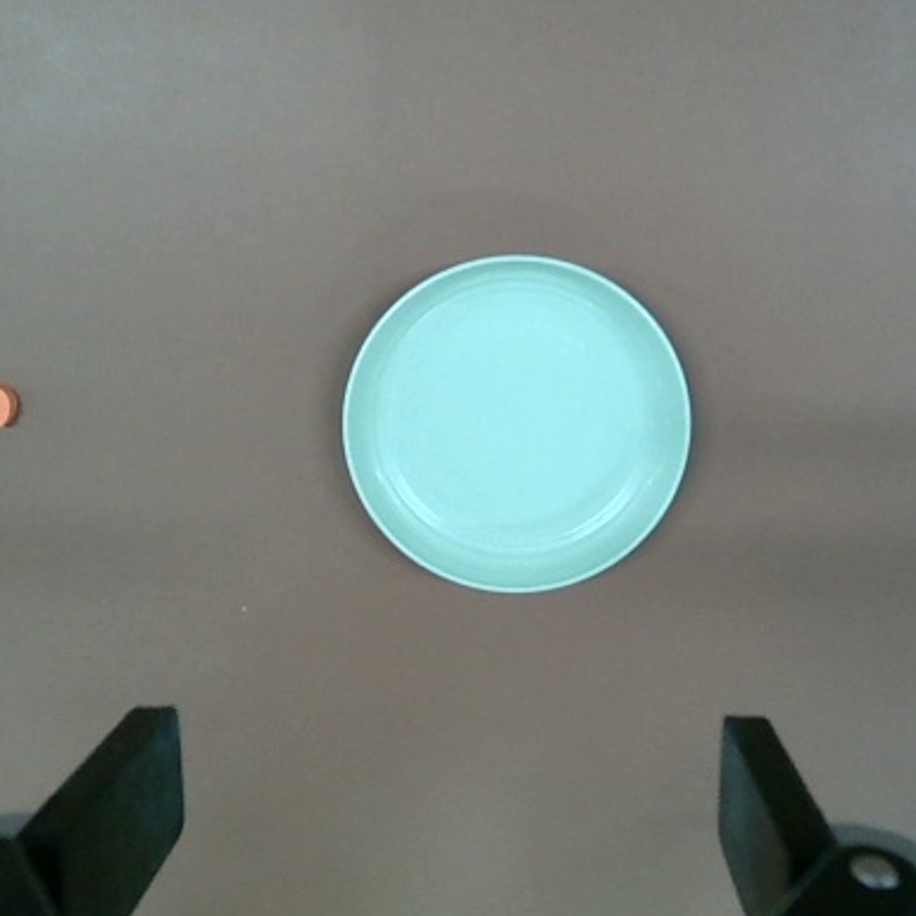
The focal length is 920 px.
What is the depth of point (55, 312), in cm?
53.6
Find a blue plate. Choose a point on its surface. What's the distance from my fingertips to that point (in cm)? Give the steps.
Where the fingertips would meet: pixel (459, 733), depth ≈ 16.4 cm
Blue plate: pixel (517, 396), depth ≈ 54.4 cm
Ahead = object depth - fingertip depth = 54.4 - 16.4 = 38.0 cm
Right of the fingertips ≈ 0.9 cm
Down from the fingertips ≈ -6.1 cm
Distance = √(ahead² + right² + down²) = √(38.0² + 0.9² + (-6.1)²) = 38.5 cm
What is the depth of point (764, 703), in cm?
58.8
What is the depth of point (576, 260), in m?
0.532
